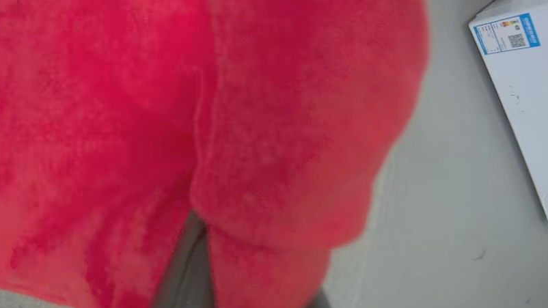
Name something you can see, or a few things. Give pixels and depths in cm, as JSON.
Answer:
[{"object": "blue label", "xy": [505, 33], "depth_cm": 69.1}, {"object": "garment", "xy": [71, 106], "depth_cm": 12.2}]

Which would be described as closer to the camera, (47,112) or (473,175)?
(47,112)

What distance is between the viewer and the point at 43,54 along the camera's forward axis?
120 mm

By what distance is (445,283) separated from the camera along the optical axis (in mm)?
774

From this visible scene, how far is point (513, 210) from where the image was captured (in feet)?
2.74

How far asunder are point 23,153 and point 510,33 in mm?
822

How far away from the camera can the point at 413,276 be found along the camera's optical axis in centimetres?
73.1

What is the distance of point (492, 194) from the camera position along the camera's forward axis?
0.80 m

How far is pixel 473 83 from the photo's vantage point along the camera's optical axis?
75.4 centimetres

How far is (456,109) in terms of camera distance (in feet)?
2.41

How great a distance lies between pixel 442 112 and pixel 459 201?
204 mm

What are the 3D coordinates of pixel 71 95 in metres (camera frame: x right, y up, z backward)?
(-0.080, 0.023, -0.122)

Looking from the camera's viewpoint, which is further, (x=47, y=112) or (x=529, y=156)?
(x=529, y=156)

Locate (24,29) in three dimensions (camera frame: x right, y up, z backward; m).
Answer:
(-0.099, 0.050, -0.119)

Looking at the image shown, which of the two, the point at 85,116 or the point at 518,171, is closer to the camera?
the point at 85,116

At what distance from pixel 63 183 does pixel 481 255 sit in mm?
903

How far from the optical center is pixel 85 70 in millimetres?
124

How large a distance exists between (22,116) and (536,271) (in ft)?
3.65
